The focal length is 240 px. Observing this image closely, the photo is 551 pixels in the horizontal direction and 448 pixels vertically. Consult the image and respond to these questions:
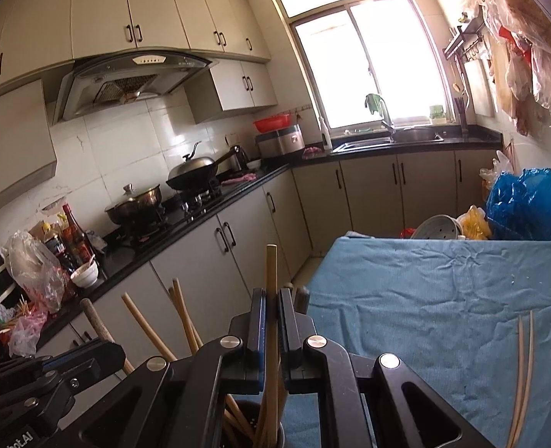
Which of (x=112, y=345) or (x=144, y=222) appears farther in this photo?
(x=144, y=222)

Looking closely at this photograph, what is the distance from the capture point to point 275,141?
5.071 ft

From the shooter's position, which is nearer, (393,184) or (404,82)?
(393,184)

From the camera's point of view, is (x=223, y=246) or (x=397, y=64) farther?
(x=397, y=64)

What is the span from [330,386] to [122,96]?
1446 mm

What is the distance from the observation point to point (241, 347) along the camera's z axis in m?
0.074

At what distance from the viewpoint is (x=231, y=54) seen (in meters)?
1.379

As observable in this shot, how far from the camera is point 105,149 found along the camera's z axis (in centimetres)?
104.3

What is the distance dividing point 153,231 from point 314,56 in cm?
192.3

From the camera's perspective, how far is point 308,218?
1.757 metres

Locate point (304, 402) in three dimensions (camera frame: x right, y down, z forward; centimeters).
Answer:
(3.9, 22.3, 23.3)

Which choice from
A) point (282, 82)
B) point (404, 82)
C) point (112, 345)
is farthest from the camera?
point (282, 82)

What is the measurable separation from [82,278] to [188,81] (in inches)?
52.43

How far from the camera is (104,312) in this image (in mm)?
599

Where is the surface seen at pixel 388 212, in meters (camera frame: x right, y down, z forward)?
(0.727, -0.078, 1.397)

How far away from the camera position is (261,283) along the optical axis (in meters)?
1.337

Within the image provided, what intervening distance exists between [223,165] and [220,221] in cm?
85.5

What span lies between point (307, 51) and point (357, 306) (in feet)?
7.106

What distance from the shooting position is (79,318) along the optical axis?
0.522 meters

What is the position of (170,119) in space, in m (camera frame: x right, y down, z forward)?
(-0.724, -0.733, 1.414)

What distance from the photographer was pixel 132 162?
1199 mm

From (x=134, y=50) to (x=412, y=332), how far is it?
1.361 meters

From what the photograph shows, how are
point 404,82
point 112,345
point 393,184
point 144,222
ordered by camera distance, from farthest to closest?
point 404,82
point 393,184
point 144,222
point 112,345
